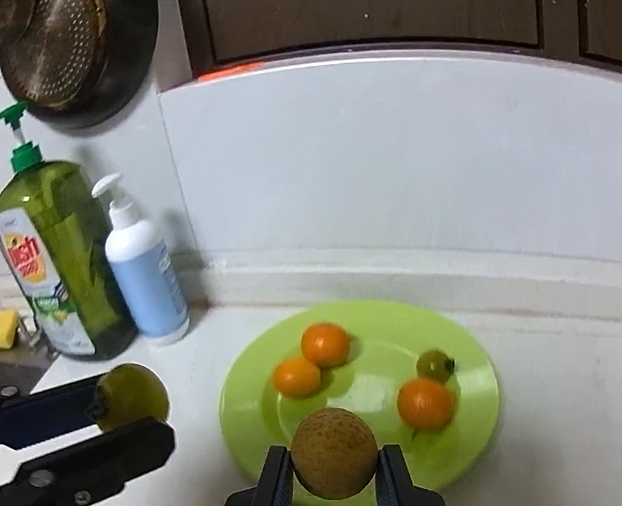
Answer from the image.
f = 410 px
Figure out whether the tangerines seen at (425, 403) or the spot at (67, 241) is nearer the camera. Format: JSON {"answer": "tangerines seen at (425, 403)"}
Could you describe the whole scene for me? A light kitchen counter holds a green plate with three orange fruits and a small green fruit, while black grippers hold a round brown fruit and a yellow-green one in the foreground. Two pump bottles stand to the left, one green and one white and blue. Dark pans hang on the wall above them, and a dark brown cabinet runs along the top.
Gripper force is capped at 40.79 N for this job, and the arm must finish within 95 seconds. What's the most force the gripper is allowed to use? The gripper force is capped at 40.79 N.
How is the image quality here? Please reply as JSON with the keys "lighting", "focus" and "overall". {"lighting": "bright enough to see everything clearly", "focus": "slightly soft", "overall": "usable, with fine detail a bit smeared"}
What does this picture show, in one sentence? It shows black grippers holding fruit near a green plate of small fruits on a kitchen counter, with pump bottles off to the left.
